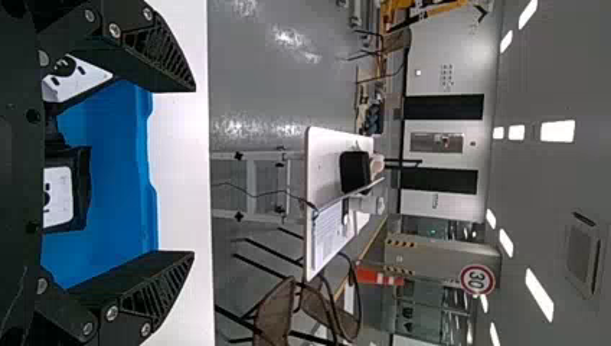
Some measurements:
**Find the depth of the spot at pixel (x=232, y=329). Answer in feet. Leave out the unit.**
6.9

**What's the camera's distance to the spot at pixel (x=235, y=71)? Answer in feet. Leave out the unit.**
6.3

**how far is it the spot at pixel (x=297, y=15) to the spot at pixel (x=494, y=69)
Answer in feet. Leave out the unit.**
25.4

